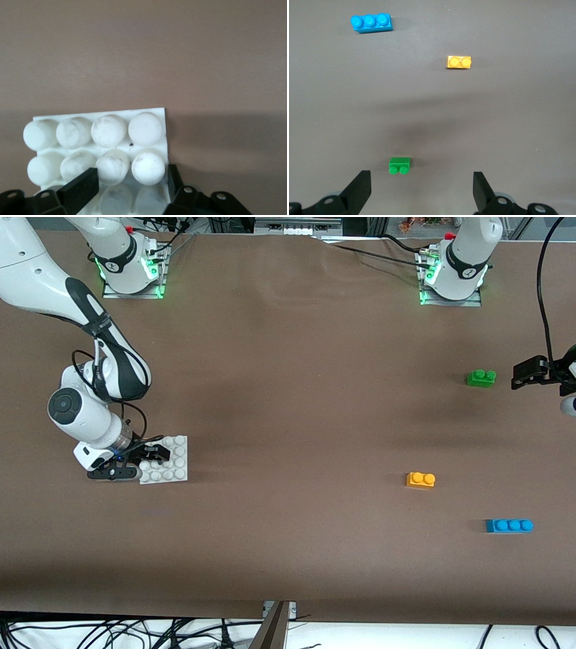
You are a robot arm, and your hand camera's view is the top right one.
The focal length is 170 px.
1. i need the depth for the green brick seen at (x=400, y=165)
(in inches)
21.4
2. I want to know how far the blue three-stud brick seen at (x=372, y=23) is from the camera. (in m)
0.416
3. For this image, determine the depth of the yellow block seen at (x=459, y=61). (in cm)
46.1
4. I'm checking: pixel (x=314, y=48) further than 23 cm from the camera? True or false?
True.
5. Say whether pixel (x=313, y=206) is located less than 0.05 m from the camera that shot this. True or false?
False.
